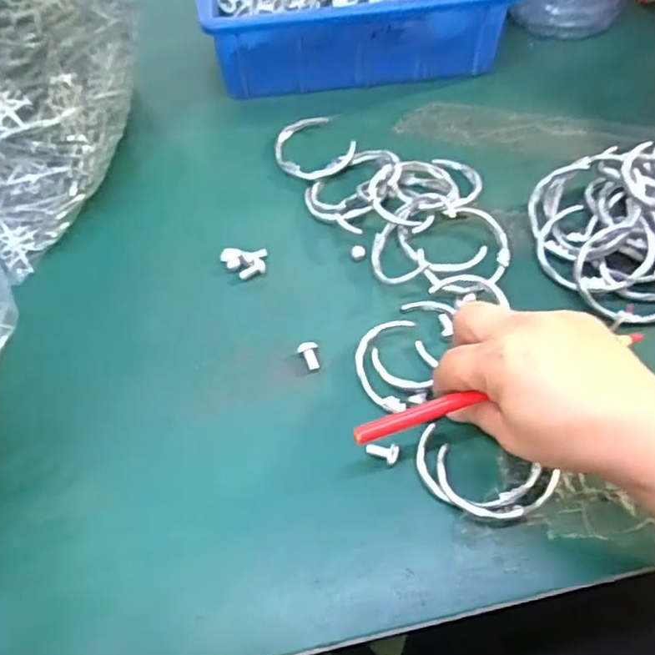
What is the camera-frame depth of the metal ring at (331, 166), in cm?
46.2
